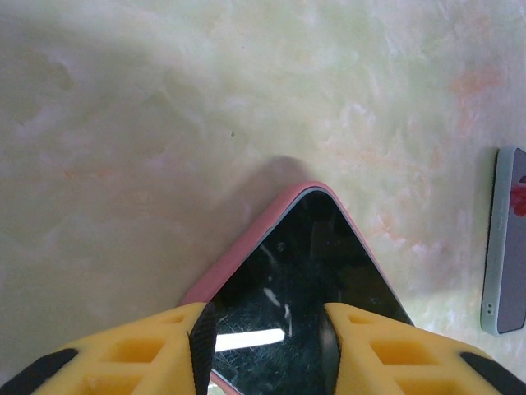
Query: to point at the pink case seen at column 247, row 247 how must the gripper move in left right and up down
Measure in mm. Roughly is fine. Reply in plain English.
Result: I'd say 6 mm left and 8 mm up.
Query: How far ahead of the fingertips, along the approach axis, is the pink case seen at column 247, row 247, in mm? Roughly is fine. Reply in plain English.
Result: 14 mm more.
